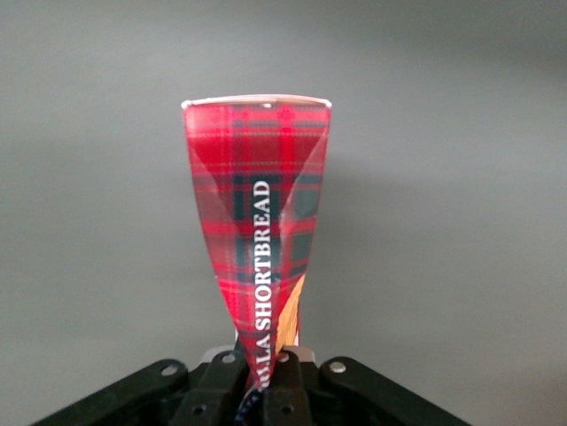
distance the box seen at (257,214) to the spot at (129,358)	449 mm.
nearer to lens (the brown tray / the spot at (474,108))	Not in the image.
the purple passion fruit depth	Can't see any purple passion fruit.
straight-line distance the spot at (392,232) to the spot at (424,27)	230 mm.
